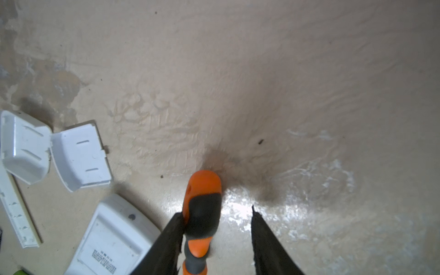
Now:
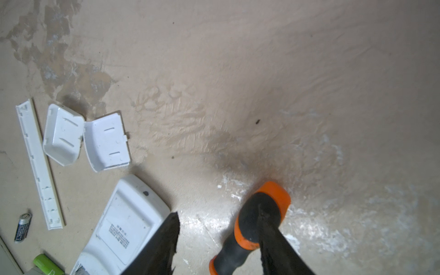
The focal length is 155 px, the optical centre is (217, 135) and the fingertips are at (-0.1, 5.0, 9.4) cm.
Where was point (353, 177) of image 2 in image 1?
[363, 205]
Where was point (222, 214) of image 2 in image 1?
[219, 237]
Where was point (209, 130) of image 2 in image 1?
[204, 148]
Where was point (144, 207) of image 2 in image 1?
[130, 233]
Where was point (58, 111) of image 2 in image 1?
[15, 119]
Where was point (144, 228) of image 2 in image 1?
[132, 256]
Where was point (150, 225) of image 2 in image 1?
[139, 253]
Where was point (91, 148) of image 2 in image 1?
[62, 163]
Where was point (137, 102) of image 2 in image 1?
[115, 111]
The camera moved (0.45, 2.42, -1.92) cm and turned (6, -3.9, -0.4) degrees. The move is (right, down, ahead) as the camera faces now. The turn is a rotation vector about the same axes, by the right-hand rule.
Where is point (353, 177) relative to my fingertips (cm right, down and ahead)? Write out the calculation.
Same point in image 1: (363, 205)
Lens distortion: small
Corrected for the turn = (363, 205) rotated by (-6, 3.9, 0.4) degrees = (393, 233)
Shift in y = 233 - 177 = 56 px
Pixels from centre = 233 - 135 = 98 px
Depth = (focal length * move down - pixels from centre * move ahead) / shift = (155 * 2.42 - 98 * (-1.92)) / 56 = (375.1 - (-188.16)) / 56 = 563.26 / 56 = 10.1 cm
Right of the camera ≈ 8.9 cm
Down from the camera ≈ 2.5 cm
From the fingertips = (right, down, depth) - fingertips = (8.9, 2.5, 10.1) - (-0.1, 5.0, 9.4) = (9.0, -2.5, 0.7) cm
Between the fingers? no
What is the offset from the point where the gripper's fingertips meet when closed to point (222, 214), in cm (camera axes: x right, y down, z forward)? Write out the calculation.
Same point in image 1: (219, 237)
Lens distortion: small
Corrected for the turn = (219, 237) rotated by (-6, 3.9, 0.4) degrees = (229, 263)
Shift in y = 263 - 214 = 49 px
Pixels from centre = 263 - 135 = 128 px
Depth = (focal length * move down - pixels from centre * move ahead) / shift = (155 * 2.42 - 128 * (-1.92)) / 49 = (375.1 - (-245.76)) / 49 = 620.86 / 49 = 12.7 cm
Right of the camera ≈ 0.4 cm
Down from the camera ≈ 6.1 cm
From the fingertips = (right, down, depth) - fingertips = (0.4, 6.1, 12.7) - (-0.1, 5.0, 9.4) = (0.5, 1.1, 3.3) cm
Between the fingers? no
